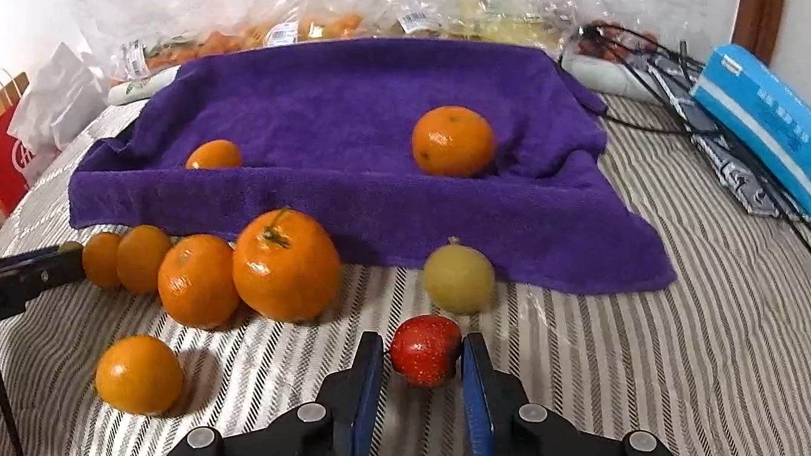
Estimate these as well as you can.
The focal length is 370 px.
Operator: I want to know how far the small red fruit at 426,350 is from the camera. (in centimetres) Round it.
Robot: 11 cm
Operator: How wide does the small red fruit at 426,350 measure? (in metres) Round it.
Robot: 0.02 m
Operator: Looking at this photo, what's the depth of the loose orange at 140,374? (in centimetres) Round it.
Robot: 10 cm
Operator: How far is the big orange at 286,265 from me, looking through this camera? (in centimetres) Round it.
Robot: 12 cm
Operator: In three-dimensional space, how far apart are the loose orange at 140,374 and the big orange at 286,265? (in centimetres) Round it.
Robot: 7 cm
